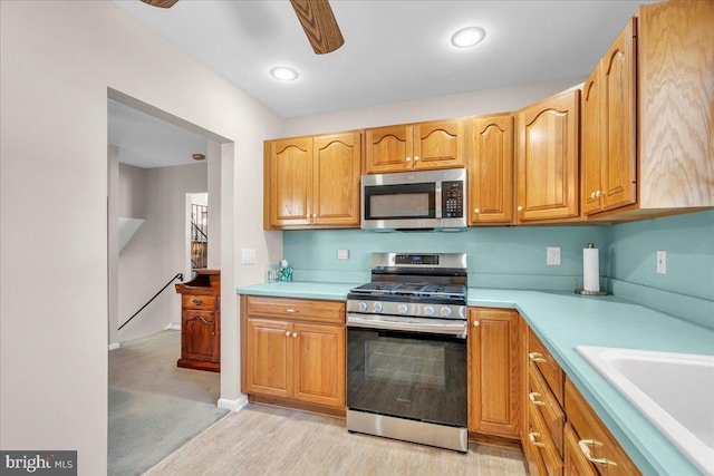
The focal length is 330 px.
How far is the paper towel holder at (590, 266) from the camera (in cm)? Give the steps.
Edge pixels: (589, 242), (591, 295)
Actual size ~ 35.1 cm
Size in the image = sqrt((591 - 589)**2 + (295 - 242)**2) = 53 px
Depth = focal length * actual size / size in the image = 330 * 35.1 / 53 = 218.5 cm
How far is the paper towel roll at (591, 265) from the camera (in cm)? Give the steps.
Edge pixels: (591, 243), (591, 293)
Actual size ~ 32.6 cm
Size in the image = 293 - 243 = 50 px
Depth = focal length * actual size / size in the image = 330 * 32.6 / 50 = 215.2 cm
